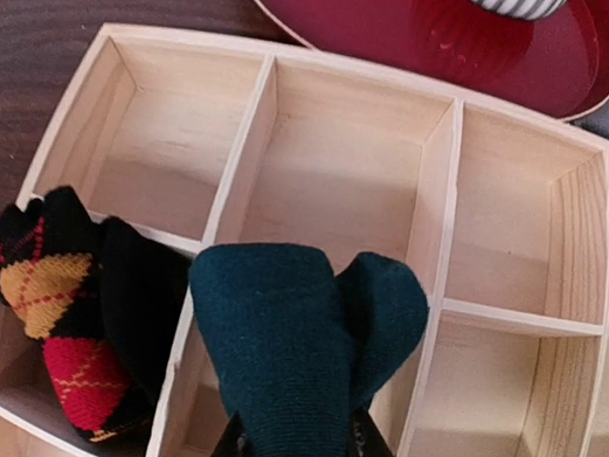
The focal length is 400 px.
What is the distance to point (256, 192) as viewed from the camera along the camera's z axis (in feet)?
0.622

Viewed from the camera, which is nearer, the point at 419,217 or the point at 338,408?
the point at 338,408

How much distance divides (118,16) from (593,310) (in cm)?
32.0

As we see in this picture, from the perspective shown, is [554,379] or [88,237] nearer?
[88,237]

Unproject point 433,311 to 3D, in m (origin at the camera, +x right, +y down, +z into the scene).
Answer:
(0.045, 0.029, 0.133)

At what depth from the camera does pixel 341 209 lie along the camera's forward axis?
0.621 ft

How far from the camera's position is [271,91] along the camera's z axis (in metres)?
0.166

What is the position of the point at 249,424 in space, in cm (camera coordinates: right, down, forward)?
(-1.1, 3.9, 7.2)

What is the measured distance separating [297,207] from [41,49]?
212 mm

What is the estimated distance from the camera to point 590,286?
14.9 cm

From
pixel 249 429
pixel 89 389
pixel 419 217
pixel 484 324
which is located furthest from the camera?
pixel 419 217

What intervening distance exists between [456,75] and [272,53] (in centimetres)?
12.2

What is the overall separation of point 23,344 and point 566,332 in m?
0.239

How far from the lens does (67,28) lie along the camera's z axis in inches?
8.55

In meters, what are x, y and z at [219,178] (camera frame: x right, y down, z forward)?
(-0.042, -0.024, 0.189)

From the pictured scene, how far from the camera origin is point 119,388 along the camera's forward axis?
117 mm

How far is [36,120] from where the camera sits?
0.652ft

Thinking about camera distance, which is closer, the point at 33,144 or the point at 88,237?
the point at 88,237

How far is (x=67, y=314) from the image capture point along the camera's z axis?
11.5 cm

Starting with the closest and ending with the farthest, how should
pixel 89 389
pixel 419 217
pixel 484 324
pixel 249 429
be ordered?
pixel 249 429, pixel 89 389, pixel 484 324, pixel 419 217

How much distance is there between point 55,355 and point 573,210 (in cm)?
23.7

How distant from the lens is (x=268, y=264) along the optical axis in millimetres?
95
